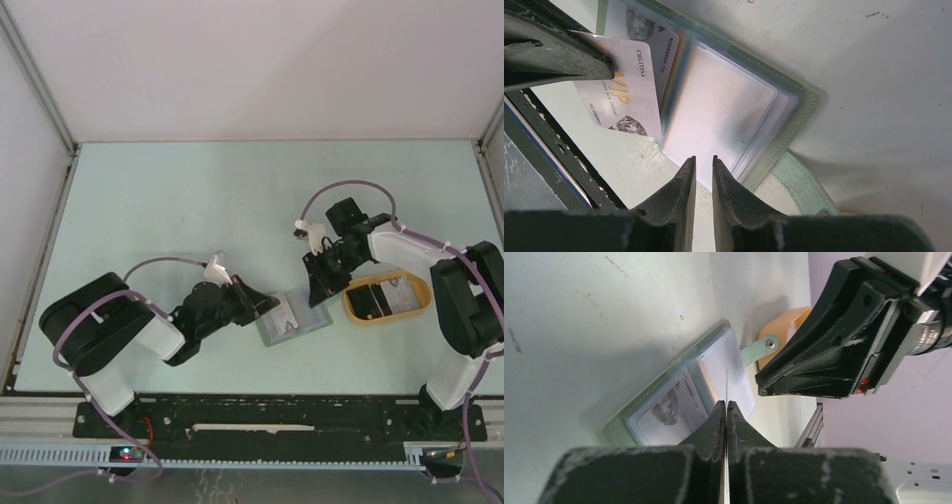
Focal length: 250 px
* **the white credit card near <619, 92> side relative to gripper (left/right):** left
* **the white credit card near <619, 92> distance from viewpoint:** 0.16 metres
